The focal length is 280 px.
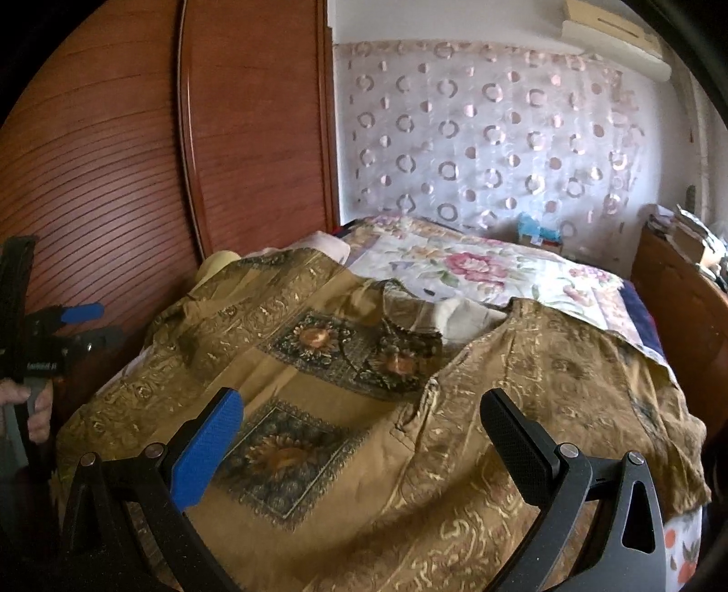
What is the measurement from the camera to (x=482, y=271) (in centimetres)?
102.0

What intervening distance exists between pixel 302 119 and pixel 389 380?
1128mm

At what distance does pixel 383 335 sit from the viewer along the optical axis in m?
0.322

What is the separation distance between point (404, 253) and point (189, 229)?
0.814m

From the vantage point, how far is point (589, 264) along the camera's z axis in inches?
58.97

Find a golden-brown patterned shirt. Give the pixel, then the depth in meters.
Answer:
(364, 364), 0.287 meters

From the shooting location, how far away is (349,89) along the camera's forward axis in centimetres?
167.2

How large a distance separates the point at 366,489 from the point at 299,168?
1152mm

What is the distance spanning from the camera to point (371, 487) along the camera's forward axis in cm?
17.4

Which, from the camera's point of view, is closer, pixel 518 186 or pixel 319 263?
pixel 319 263

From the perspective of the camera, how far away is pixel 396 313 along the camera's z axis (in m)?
0.348

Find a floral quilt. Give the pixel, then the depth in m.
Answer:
(478, 269), 1.036 m

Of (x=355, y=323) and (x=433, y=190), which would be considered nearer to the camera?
(x=355, y=323)

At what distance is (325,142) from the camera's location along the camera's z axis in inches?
43.99

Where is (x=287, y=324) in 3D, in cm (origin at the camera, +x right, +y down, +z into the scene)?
(-9.4, 1.7, 34.2)

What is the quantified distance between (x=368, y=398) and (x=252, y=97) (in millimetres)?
1000

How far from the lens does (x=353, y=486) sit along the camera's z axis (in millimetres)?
175

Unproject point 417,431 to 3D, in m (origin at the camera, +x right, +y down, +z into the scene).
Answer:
(0.044, 0.099, 0.217)

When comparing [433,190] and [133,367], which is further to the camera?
[433,190]
